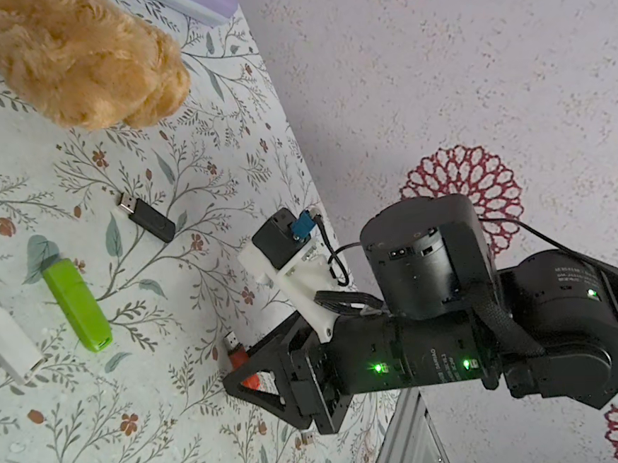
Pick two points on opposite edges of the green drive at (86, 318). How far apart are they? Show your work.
True size ≈ 6.0 cm
Edge pixels: (54, 264), (104, 348)
Size in the image = √((104 - 54)² + (348 - 264)²) = 98 px
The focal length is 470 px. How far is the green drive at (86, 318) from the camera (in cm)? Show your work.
Distance = focal length · true size / size in the image = 470 · 6.0 / 98 = 28.8 cm
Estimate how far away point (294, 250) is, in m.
0.34
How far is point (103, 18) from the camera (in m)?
0.24
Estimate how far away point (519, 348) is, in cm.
28.6
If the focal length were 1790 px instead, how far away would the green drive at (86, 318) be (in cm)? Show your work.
Distance = focal length · true size / size in the image = 1790 · 6.0 / 98 = 109.6 cm
